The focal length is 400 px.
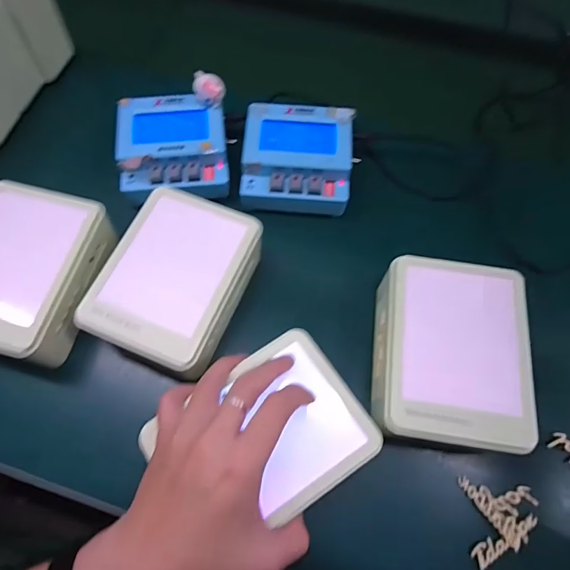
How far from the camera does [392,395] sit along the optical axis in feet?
0.95

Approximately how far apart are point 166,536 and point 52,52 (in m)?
0.52

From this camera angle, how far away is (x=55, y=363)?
323 millimetres

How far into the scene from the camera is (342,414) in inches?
11.05

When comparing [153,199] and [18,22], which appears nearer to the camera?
[153,199]

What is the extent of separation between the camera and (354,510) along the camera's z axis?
38.1 cm

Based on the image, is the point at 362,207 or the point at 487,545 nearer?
the point at 487,545

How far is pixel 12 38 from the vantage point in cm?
40.6

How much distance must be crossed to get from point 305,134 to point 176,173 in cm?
13.0

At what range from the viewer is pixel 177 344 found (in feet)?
0.96

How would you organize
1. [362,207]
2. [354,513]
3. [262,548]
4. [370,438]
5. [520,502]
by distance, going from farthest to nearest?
[362,207], [354,513], [520,502], [370,438], [262,548]

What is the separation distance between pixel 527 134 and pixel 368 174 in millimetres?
187

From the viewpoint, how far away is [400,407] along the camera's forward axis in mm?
283

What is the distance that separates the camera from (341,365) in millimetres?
432

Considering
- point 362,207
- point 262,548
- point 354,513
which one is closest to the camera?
point 262,548

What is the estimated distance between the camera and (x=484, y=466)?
34.4 cm

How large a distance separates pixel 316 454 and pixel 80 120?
44.2 centimetres

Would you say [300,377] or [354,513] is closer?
[300,377]

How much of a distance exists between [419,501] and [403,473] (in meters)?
0.03

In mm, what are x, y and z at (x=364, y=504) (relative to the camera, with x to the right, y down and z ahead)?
(76, 211, 381)

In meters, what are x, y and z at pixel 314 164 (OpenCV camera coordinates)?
(0.026, -0.111, 0.378)

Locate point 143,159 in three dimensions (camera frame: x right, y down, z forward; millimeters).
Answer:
(-132, -116, 372)

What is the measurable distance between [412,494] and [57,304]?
0.35 metres
